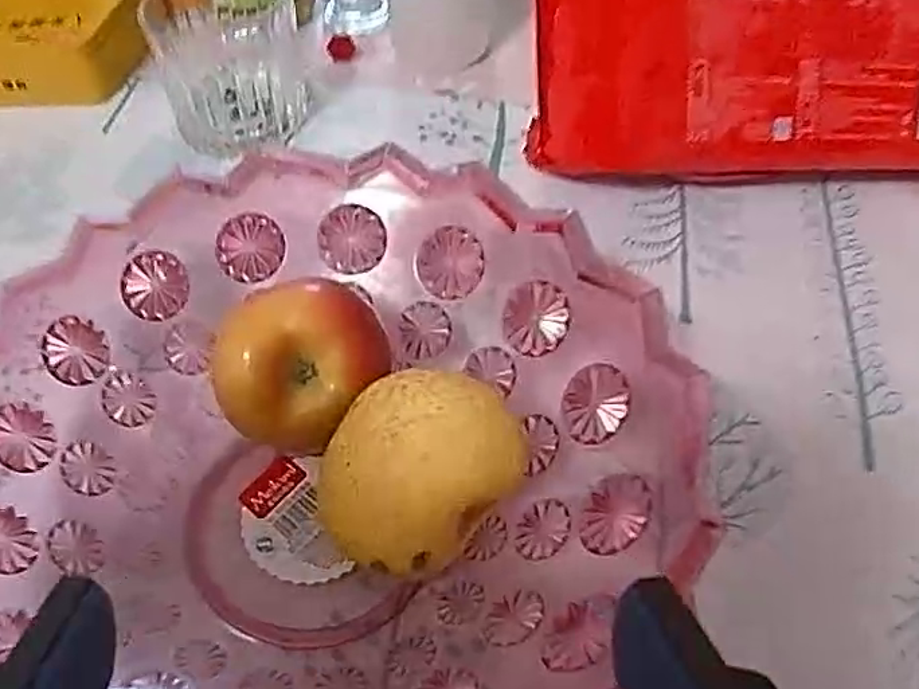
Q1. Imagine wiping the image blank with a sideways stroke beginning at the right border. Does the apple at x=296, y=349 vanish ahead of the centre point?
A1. no

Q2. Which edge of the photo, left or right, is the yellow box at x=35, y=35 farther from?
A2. right

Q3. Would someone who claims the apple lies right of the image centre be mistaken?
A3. yes

